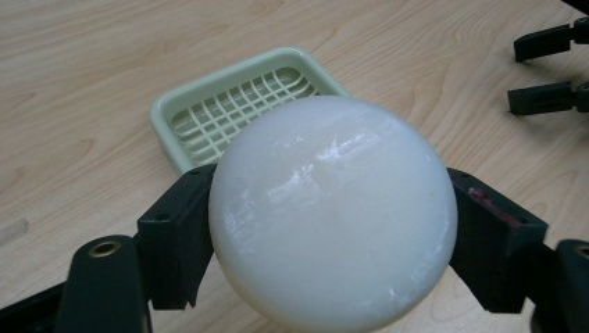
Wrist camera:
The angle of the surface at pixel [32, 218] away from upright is 90°.
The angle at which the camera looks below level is 60°.
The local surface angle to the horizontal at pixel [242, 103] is 4°.
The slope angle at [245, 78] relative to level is 63°.
